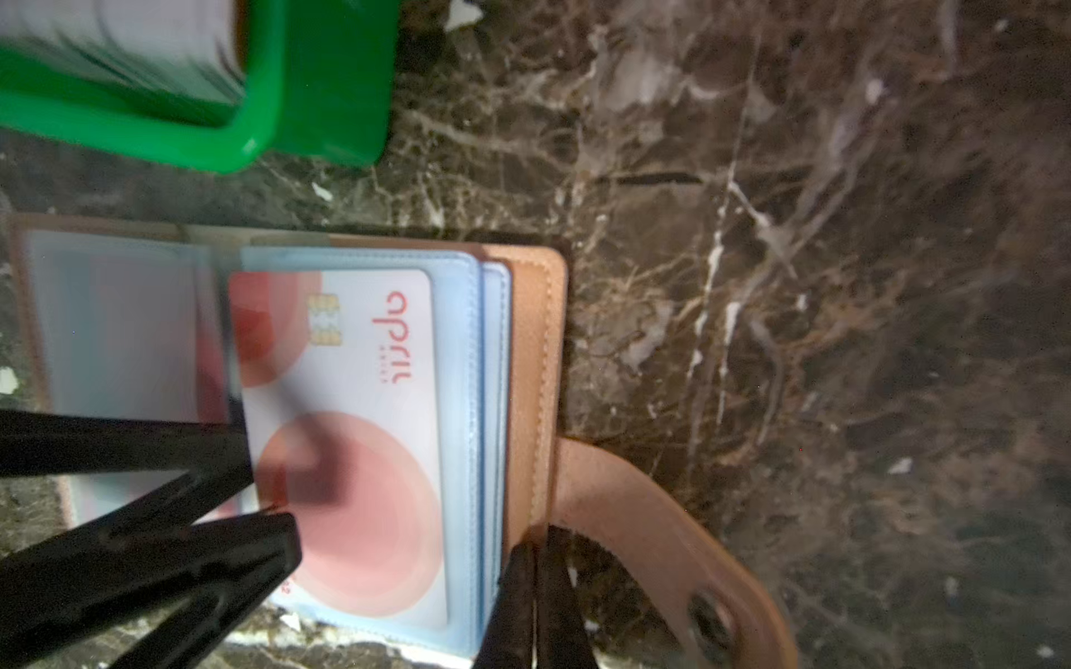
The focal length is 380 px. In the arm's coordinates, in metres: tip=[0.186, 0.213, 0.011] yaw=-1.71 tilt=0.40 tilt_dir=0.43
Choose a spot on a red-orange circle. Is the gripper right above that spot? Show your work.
Red-orange circle: at (358, 433)
Going straight down, the gripper lands at: (535, 549)
Gap right in the picture ≈ -0.039 m
Gap up in the picture ≈ 0.031 m
Picture right, in the arm's axes = (cos(yaw), sin(yaw)) = (cos(-1.71), sin(-1.71)) = (-0.139, -0.990)
Picture up, in the arm's axes = (-sin(yaw), cos(yaw)) = (0.990, -0.139)
Move = gap right · picture right + gap up · picture up = -0.039 · (-0.139, -0.990) + 0.031 · (0.990, -0.139) = (0.036, 0.034) m
Target = tip + move = (0.186, 0.213) + (0.036, 0.034) = (0.222, 0.247) m
Length of the move = √(0.036² + 0.034²) = 0.050 m
Lined up (within 0.02 m)? 0.050 ≥ 0.02, so no
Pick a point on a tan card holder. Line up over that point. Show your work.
Tan card holder: at (534, 347)
Going straight down, the gripper lands at: (535, 549)
Gap right in the picture ≈ 0.001 m
Gap up in the picture ≈ 0.051 m
Picture right, in the arm's axes = (cos(yaw), sin(yaw)) = (cos(-1.71), sin(-1.71)) = (-0.139, -0.990)
Picture up, in the arm's axes = (-sin(yaw), cos(yaw)) = (0.990, -0.139)
Move = gap right · picture right + gap up · picture up = 0.001 · (-0.139, -0.990) + 0.051 · (0.990, -0.139) = (0.050, -0.008) m
Target = tip + move = (0.186, 0.213) + (0.050, -0.008) = (0.236, 0.205) m
Length of the move = √(0.050² + (-0.008)²) = 0.051 m
Lined up before moving (within 0.02 m)? 0.051 ≥ 0.02, so no
